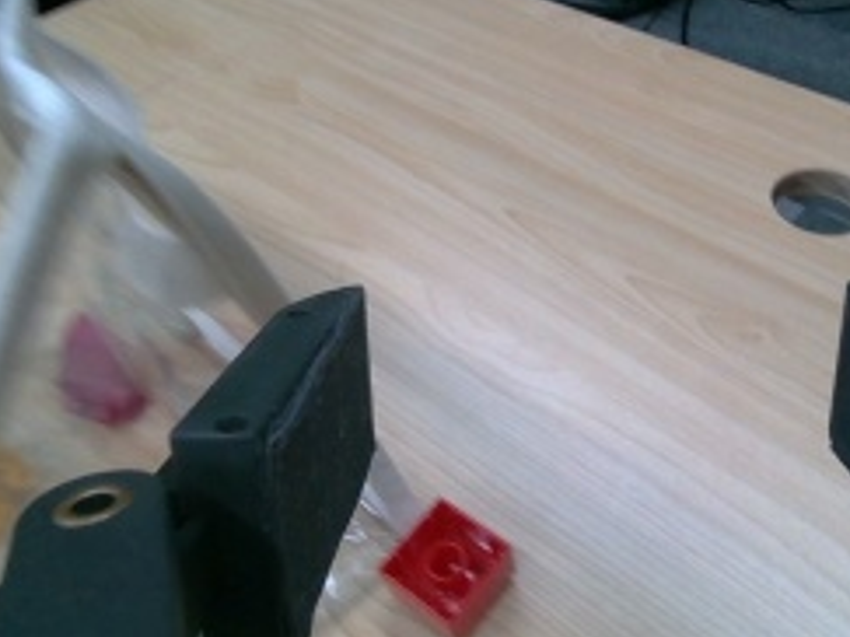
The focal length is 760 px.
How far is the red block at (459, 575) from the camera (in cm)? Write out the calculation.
True span ~ 3.5 cm
Edges: (408, 536), (494, 601)
Span in the image = sqrt((494 - 408)**2 + (601 - 536)**2) = 108 px
Depth = focal length * true span / span in the image = 760 * 3.5 / 108 = 24.6 cm
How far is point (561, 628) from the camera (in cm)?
24.8
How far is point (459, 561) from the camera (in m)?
0.250
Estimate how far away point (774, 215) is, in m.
0.372
